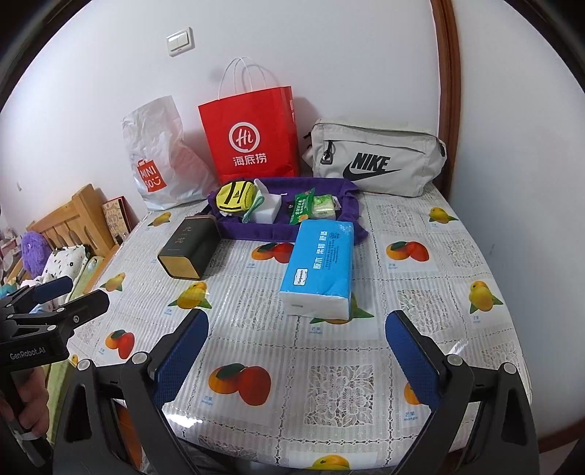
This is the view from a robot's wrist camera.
How far back is the dark tea tin seen at (x=188, y=247) relative to the blue tissue pack seen at (x=320, y=267), as seen by the camera? Answer in centimeters. Roughly is fine. Write numbers in words. Answer: six centimetres
Q: distance between the purple cloth tray seen at (x=256, y=230) and the dark tea tin seen at (x=188, y=247)? Answer in centimeters. Roughly is fine. Write numbers in words. Answer: thirteen centimetres
Guess how far the green snack packet seen at (x=302, y=206) is from the lens. Answer in centimeters. Roughly is fine. Write numbers in words. Answer: forty-eight centimetres
Report the depth value at the purple cloth tray seen at (x=256, y=230). Answer in centimeters. Roughly is fine. Write numbers in words. Answer: forty-three centimetres
Looking at this photo, would you say the spot at pixel (x=189, y=425) is nearer to the camera than the spot at pixel (x=232, y=195)? (yes/no) Answer: yes
Which sits closer to the camera, the spot at pixel (x=261, y=439) or the spot at pixel (x=258, y=64), in this frame? Answer: the spot at pixel (x=261, y=439)
